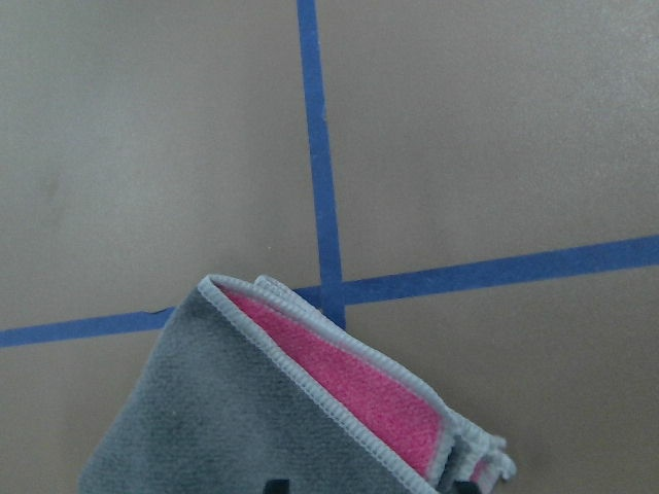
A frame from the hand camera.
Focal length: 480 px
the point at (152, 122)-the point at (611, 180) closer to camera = point at (611, 180)
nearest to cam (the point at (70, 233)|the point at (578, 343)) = point at (578, 343)
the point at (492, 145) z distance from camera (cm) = 19.2
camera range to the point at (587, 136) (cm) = 17.9
